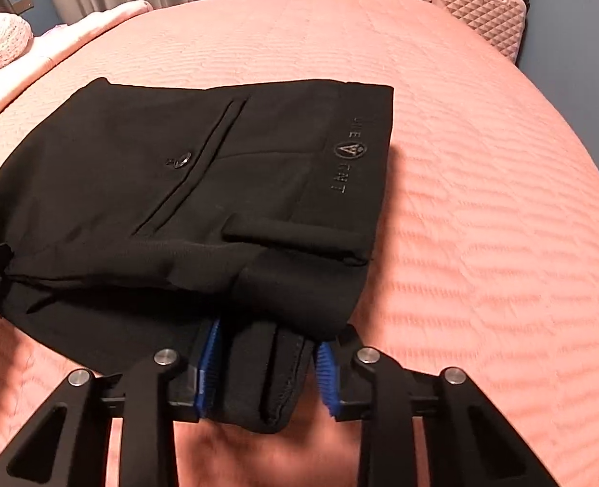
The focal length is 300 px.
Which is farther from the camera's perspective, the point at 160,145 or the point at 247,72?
the point at 247,72

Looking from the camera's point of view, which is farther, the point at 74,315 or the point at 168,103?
the point at 168,103

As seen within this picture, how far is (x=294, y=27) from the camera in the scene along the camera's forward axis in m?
0.424

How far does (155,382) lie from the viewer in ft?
0.213

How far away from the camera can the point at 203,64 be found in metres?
0.336

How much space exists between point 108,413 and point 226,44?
488mm

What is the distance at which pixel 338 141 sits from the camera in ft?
0.581

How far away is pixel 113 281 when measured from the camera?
0.115 m

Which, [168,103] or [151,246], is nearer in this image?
[151,246]

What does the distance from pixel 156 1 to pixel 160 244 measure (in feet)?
5.585

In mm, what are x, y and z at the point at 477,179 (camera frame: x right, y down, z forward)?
(149, -49, 208)

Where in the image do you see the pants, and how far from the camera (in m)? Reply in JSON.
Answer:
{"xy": [196, 199], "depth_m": 0.165}

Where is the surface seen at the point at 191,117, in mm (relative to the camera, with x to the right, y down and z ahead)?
(-89, -106, 220)

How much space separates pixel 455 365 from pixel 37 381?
0.808 ft

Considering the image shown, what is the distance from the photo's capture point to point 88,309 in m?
0.128

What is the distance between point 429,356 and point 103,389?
14.5 cm

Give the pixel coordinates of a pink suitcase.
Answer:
(484, 7)

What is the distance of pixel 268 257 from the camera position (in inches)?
4.46

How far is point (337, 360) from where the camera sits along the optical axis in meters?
0.087
